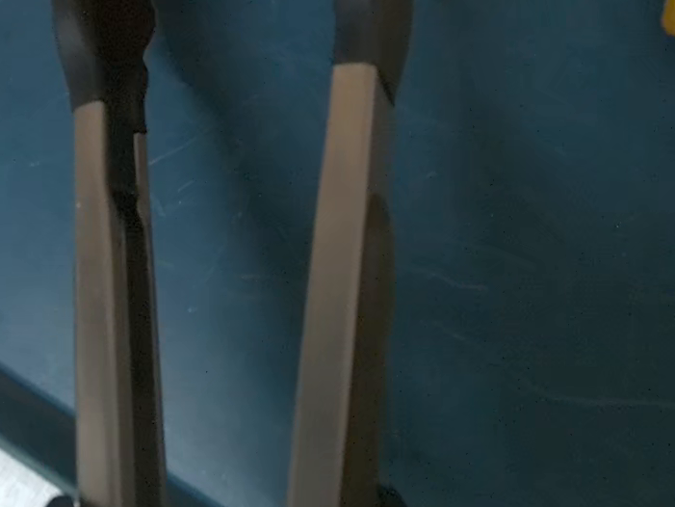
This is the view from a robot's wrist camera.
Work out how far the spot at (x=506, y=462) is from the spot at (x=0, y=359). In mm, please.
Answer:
About 115 mm.
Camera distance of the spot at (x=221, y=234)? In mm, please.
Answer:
About 149 mm.
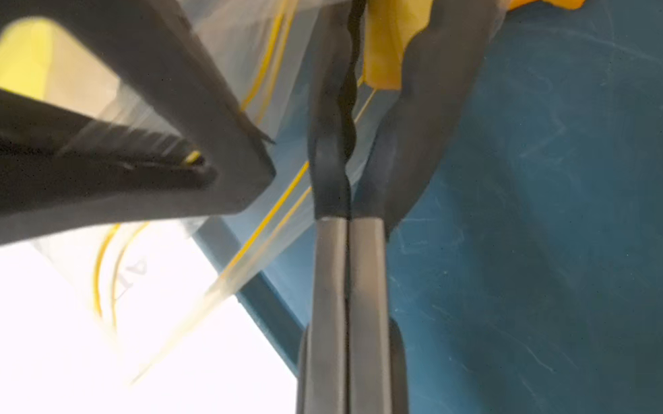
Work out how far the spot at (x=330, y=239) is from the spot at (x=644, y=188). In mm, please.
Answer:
About 154 mm.
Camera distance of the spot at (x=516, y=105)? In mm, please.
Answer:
About 181 mm.
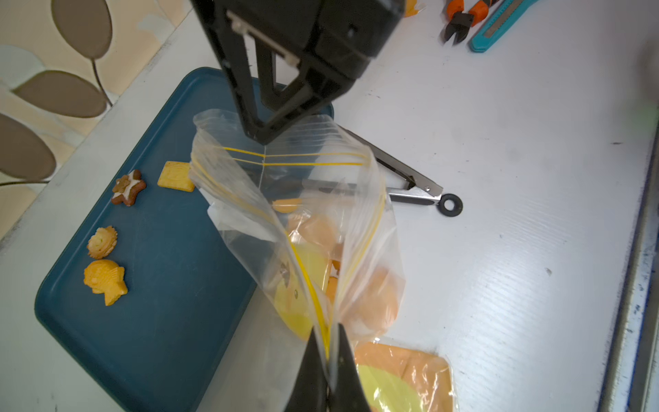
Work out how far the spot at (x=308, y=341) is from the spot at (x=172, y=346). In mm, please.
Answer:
About 242 mm.
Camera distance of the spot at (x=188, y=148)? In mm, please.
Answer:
About 325 mm.
